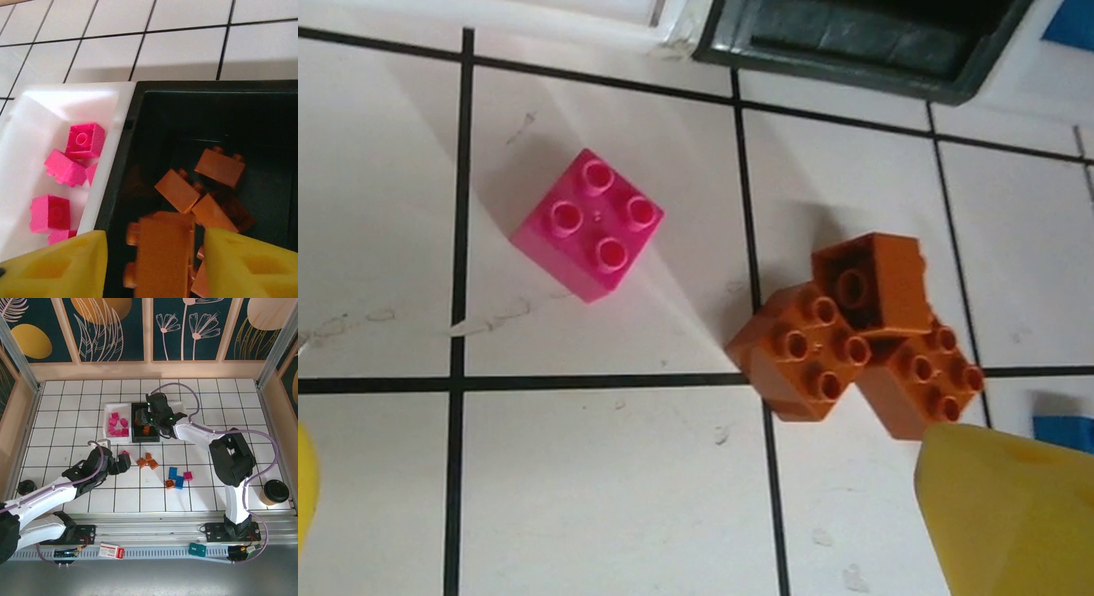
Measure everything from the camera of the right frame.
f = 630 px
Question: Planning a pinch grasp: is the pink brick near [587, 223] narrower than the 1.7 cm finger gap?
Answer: no

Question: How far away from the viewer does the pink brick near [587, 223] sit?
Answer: 17.6 cm

